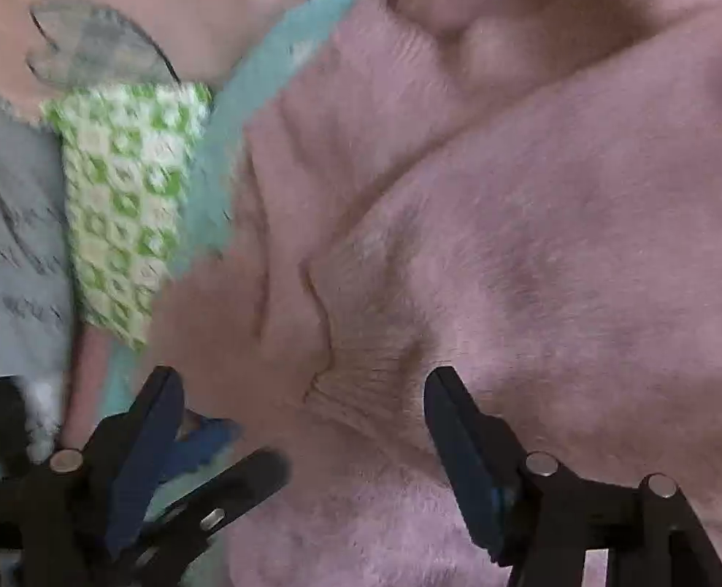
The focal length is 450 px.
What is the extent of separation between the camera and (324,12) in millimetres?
261

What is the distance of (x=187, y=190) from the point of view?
39.1 centimetres

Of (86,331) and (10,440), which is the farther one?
(86,331)

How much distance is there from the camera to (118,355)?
570 millimetres

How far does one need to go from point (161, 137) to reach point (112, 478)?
42.9cm

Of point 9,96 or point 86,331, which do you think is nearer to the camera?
point 9,96

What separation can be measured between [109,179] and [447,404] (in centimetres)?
46.7

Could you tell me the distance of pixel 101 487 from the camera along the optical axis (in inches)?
2.63

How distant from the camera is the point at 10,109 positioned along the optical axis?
16.41 inches

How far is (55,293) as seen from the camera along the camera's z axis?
0.497 m

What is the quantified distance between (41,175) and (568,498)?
0.640 m

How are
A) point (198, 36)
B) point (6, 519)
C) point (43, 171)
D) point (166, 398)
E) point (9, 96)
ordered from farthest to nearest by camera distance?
point (43, 171)
point (9, 96)
point (198, 36)
point (166, 398)
point (6, 519)

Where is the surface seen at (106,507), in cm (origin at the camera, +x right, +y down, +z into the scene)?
(-4.4, 3.9, 6.4)

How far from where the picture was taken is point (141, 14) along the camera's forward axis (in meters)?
0.284

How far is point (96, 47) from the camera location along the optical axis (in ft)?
1.062

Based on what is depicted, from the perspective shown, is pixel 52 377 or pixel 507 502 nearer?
pixel 507 502

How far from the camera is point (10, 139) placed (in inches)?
17.51

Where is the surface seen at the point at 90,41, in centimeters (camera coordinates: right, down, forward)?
(-24.6, -23.3, 31.3)

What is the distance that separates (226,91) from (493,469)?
356mm

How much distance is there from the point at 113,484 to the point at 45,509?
0.014 meters

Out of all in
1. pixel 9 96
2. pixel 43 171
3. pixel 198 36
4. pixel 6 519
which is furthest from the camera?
pixel 43 171

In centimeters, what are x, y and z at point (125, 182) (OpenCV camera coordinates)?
(-25.2, -11.8, 42.7)

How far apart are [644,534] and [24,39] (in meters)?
0.517
